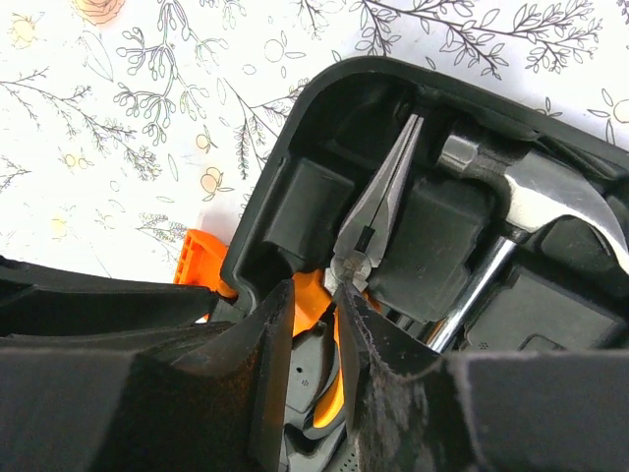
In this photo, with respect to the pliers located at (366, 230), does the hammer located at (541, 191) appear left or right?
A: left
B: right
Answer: B
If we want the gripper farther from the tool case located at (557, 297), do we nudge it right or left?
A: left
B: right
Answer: A
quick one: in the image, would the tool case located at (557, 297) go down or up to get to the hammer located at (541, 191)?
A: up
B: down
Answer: A
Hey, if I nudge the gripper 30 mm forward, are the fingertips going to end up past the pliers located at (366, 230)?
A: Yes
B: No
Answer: A
